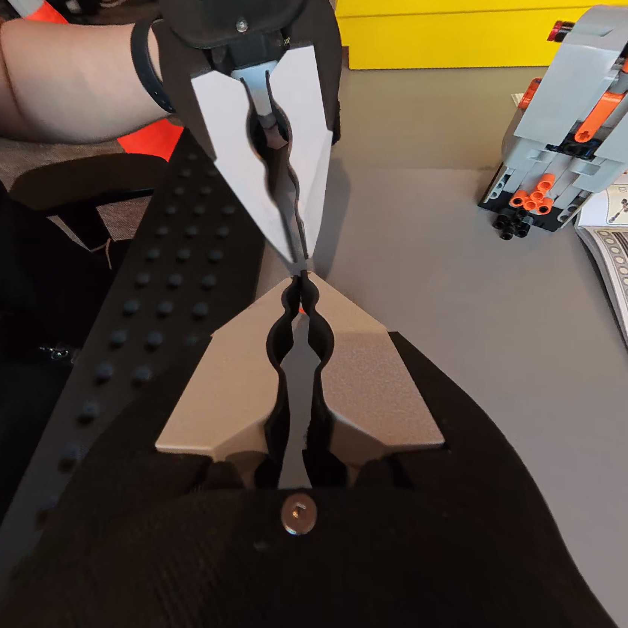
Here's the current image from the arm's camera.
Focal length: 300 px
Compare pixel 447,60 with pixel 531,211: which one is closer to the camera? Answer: pixel 531,211
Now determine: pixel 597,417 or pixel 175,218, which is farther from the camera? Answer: pixel 175,218
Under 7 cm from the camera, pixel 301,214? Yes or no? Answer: no
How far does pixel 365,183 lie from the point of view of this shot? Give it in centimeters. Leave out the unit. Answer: 26.3
